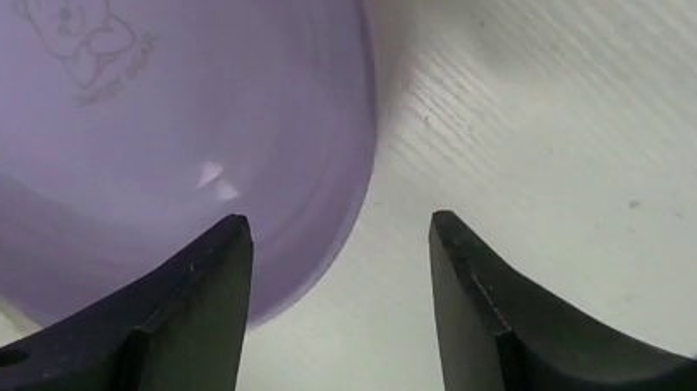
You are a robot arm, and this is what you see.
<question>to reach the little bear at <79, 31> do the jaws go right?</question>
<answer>no</answer>
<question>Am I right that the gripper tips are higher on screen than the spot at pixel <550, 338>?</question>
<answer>Yes.</answer>
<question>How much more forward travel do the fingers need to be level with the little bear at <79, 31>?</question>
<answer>About 6.6 cm, forward only.</answer>
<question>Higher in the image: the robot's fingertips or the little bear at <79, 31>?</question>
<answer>The little bear at <79, 31> is higher in the image.</answer>
